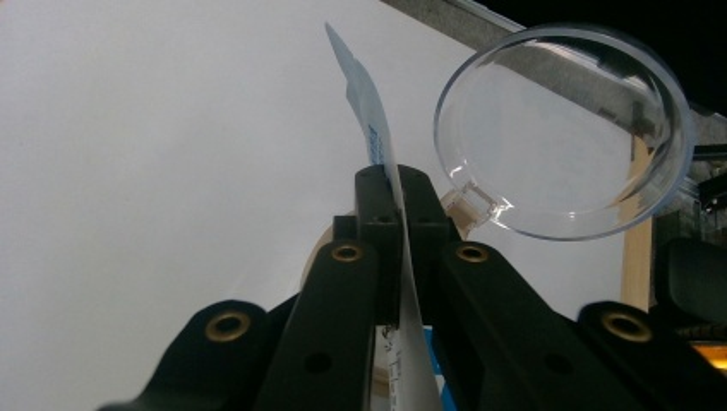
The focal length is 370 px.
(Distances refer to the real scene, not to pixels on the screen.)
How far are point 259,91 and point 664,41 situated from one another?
1.080 meters

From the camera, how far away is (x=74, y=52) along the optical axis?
0.257 meters

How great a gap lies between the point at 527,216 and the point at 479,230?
133 mm

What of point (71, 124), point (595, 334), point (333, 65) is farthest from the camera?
point (333, 65)

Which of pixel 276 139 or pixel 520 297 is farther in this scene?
pixel 276 139

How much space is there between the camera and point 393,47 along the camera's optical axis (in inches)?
12.97

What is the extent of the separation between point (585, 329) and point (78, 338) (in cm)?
23.8

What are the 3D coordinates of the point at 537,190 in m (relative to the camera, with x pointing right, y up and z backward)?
(0.144, 0.011, -0.302)

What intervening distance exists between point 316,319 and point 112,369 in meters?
0.196

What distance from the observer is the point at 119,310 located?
0.206 meters

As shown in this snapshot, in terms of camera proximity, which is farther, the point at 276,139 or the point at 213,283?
the point at 276,139

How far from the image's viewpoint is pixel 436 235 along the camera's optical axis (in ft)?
0.287

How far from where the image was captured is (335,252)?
0.080 meters

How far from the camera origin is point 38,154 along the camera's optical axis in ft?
0.743

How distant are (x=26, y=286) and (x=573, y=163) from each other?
38.9 centimetres

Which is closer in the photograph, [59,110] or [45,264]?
[45,264]

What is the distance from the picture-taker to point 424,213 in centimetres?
9.2

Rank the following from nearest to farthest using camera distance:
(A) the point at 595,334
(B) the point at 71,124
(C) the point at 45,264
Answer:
(A) the point at 595,334
(C) the point at 45,264
(B) the point at 71,124

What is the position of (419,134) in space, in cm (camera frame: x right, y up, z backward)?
(4.7, 5.7, -30.0)

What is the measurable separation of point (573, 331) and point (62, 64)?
1.076 ft

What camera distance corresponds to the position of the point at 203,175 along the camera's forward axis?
0.246 meters

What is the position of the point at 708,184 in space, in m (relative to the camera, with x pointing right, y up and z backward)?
(1.180, 0.069, -1.251)

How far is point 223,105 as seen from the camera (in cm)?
26.9
